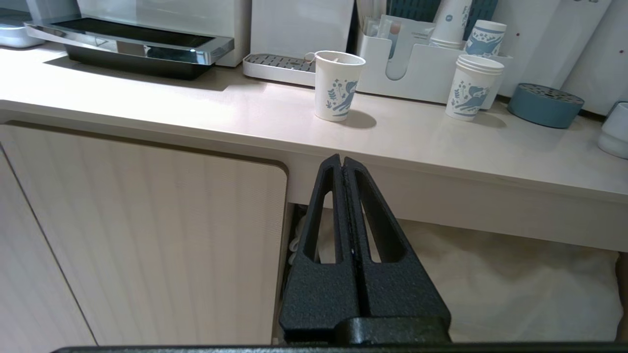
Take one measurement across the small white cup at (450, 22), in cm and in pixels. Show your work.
Physical span ≈ 5.7 cm
Edges: (435, 19), (465, 26)
Span in pixels = √((465 - 435)² + (26 - 19)²) = 31 px
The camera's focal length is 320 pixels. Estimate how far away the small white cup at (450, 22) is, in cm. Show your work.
Depth = focal length · physical span / span in pixels = 320 · 5.7 / 31 = 58.8 cm
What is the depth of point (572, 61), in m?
0.663
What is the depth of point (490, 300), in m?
0.698
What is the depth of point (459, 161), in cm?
43.6
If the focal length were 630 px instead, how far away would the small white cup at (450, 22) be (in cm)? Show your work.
Depth = focal length · physical span / span in pixels = 630 · 5.7 / 31 = 115.8 cm
